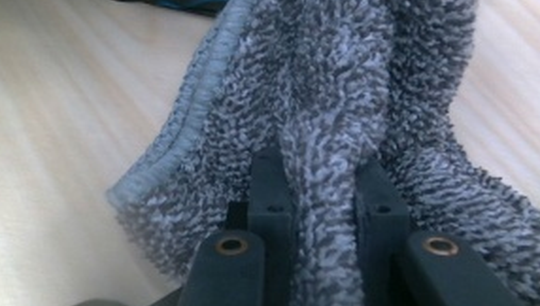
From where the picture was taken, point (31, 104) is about 132 mm away.
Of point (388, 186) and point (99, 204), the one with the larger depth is point (99, 204).
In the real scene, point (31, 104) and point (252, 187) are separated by 90 mm, point to point.
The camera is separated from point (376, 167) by 89 mm.
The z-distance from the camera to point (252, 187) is 83 mm.
